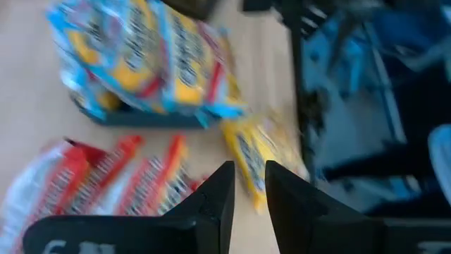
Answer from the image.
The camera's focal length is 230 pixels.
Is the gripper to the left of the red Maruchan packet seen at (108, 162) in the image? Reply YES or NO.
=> NO
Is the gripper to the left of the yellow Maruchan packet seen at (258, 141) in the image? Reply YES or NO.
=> YES
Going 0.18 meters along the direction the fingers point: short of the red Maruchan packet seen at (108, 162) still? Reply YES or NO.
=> NO
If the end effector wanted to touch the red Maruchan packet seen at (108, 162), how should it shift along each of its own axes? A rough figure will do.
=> left: 11 centimeters, down: 4 centimeters, forward: 8 centimeters
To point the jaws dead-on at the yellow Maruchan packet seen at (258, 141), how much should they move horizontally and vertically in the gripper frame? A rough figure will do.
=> right: 4 centimeters, down: 8 centimeters
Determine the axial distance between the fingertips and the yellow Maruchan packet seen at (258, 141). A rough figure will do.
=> 23 centimeters
